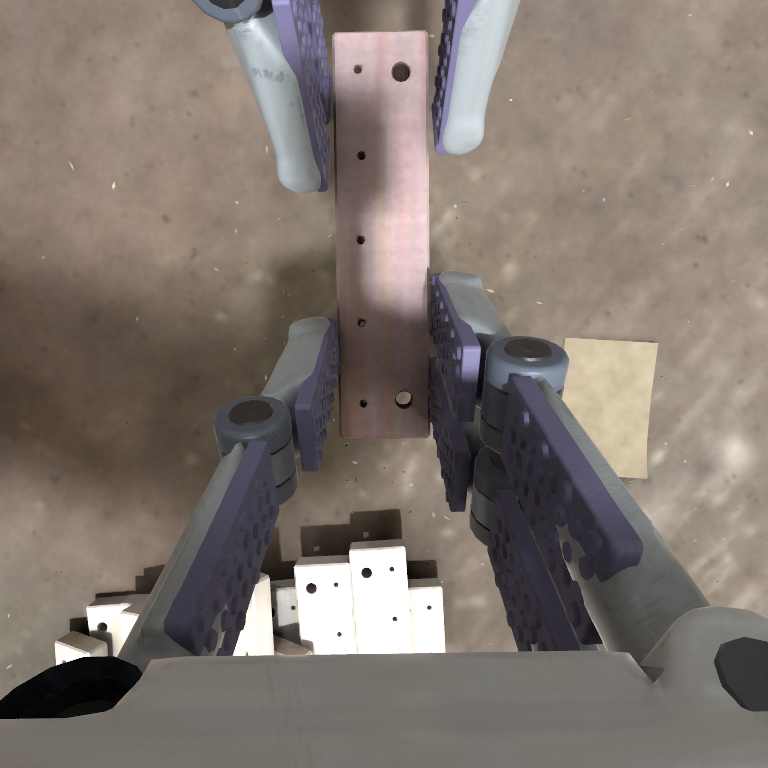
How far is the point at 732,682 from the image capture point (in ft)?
0.125

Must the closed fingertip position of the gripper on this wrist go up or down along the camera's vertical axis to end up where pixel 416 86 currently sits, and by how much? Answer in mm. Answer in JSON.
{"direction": "up", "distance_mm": 84}

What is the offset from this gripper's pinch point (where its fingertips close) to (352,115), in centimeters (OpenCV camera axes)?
(-0.9, -7.6, 1.2)

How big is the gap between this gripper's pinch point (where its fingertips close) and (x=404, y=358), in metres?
0.018

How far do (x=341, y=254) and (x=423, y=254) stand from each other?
25 mm

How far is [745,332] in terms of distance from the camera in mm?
266

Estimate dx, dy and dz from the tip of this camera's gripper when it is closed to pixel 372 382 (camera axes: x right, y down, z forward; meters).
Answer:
(-0.004, 0.002, 0.017)

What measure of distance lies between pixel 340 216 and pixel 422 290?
33 mm

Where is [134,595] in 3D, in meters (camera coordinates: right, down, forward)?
(-0.135, 0.114, 0.263)

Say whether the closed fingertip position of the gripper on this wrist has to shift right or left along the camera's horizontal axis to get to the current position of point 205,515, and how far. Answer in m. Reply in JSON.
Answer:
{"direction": "left", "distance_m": 0.027}

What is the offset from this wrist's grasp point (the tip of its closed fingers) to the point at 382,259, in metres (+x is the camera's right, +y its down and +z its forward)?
(-0.001, -0.034, 0.015)

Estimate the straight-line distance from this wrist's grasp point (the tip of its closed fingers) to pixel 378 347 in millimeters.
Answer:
19

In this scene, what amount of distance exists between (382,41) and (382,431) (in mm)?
114

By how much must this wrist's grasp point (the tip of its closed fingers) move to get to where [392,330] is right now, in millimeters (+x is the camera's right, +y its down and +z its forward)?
(2, -13, 16)

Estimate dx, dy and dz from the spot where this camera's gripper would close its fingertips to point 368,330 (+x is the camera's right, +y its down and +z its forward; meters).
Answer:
(-0.005, -0.013, 0.016)

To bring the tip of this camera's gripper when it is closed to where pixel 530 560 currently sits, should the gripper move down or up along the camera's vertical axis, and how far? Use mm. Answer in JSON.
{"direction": "down", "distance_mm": 32}

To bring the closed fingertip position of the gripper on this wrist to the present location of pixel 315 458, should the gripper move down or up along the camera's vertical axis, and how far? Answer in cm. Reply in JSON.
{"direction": "down", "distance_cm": 1.9}

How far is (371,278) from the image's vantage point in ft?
0.477

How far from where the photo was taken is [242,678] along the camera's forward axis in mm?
41

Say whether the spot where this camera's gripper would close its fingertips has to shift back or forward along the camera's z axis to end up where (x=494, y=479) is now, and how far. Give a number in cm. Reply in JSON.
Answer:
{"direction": "back", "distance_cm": 3.2}
